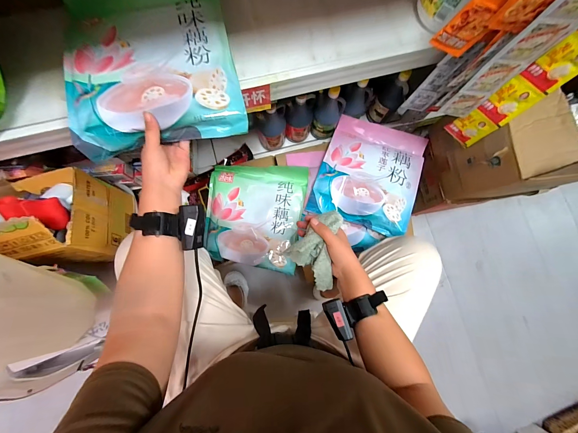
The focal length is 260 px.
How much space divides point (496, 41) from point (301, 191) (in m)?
0.482

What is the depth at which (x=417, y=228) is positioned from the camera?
102.8 cm

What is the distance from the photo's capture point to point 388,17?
21.37 inches

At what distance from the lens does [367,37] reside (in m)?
0.542

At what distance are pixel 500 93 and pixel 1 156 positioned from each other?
40.27 inches

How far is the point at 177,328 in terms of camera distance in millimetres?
365

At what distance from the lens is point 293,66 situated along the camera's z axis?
1.690 ft

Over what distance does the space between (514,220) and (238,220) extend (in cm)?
100.2

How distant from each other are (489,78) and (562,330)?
97.4 cm

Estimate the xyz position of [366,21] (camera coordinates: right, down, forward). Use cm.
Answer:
(16.2, -40.8, 54.2)

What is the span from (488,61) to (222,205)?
659 millimetres

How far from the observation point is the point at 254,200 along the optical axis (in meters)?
0.742

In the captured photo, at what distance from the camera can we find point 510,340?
0.931m

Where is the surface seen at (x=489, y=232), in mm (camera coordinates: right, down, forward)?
(746, 60, 964)

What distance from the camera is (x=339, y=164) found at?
0.755 metres

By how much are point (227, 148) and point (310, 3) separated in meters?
0.464

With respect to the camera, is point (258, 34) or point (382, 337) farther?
point (258, 34)

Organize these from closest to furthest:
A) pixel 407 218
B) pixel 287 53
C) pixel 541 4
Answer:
1. pixel 541 4
2. pixel 287 53
3. pixel 407 218

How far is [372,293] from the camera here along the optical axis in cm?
45.3

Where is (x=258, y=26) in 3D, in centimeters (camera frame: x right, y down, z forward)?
(-6.3, -39.4, 53.6)

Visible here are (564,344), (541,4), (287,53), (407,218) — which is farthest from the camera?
(564,344)

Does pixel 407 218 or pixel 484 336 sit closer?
pixel 407 218

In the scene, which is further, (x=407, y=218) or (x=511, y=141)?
(x=407, y=218)
